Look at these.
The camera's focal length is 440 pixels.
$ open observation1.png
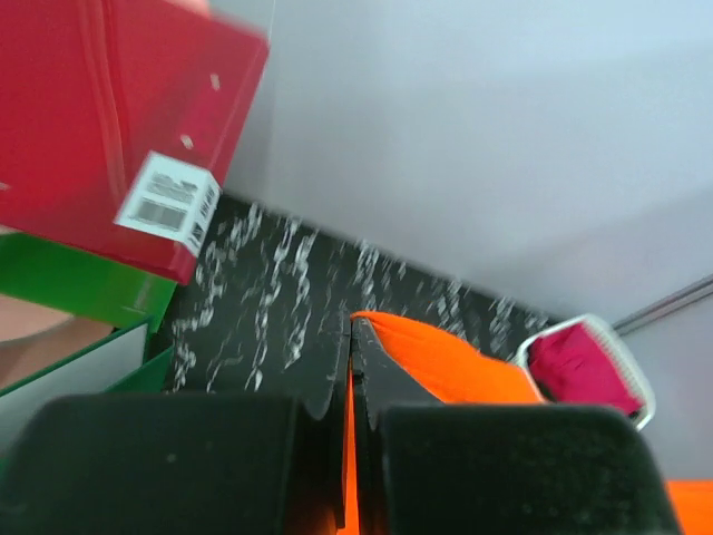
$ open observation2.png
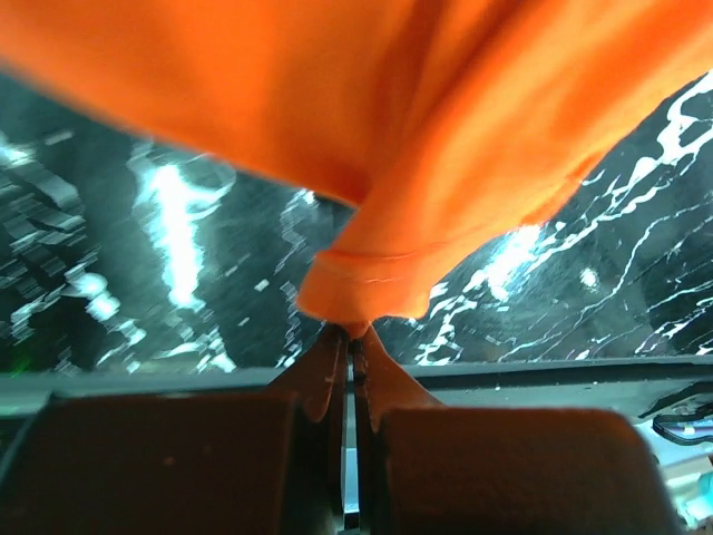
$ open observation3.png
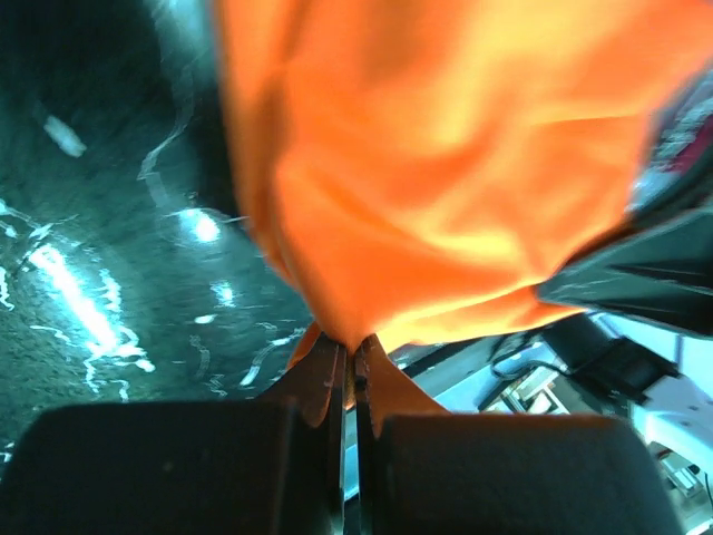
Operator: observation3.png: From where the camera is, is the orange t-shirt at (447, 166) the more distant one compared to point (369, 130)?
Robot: Yes.
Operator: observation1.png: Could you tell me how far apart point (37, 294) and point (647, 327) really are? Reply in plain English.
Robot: It's about 115 cm.
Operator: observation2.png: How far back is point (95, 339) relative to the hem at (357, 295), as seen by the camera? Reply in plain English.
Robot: Point (95, 339) is 6 cm farther back.
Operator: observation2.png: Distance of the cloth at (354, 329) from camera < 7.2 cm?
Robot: No.
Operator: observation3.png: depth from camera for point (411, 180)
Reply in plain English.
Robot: 16 cm or so.
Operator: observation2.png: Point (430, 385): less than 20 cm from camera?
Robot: No.
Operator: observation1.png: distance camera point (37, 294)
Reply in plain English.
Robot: About 38 cm.
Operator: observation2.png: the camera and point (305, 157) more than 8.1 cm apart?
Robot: Yes.
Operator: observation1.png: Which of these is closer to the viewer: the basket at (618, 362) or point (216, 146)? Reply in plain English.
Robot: Point (216, 146) is the nearer one.
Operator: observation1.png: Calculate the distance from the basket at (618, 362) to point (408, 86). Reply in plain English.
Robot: roughly 77 cm
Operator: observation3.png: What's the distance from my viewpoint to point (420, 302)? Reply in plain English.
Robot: That's 16 cm.
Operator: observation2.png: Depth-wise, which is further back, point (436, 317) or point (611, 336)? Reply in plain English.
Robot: That would be point (611, 336).
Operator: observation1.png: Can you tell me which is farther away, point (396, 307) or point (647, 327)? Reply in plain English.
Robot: Point (647, 327), I'd say.
